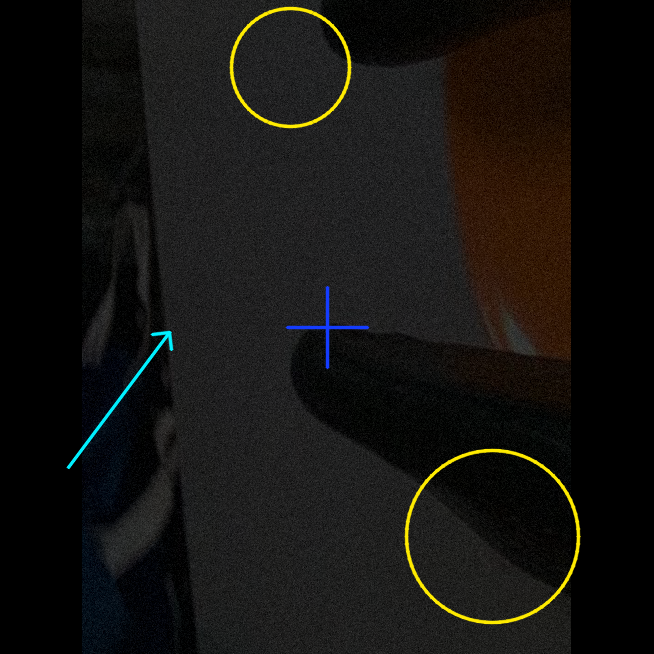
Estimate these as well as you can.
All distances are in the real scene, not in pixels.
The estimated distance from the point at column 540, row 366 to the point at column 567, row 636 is 8.1 inches.
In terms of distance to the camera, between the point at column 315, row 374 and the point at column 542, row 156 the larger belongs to the point at column 542, row 156.
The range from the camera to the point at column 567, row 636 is 10.2 inches.
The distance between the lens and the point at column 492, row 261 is 9.9 inches.
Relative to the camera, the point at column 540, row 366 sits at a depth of 3.3 inches.
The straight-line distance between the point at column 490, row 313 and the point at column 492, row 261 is 0.7 inches.
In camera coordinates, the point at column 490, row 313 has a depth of 9.8 inches.
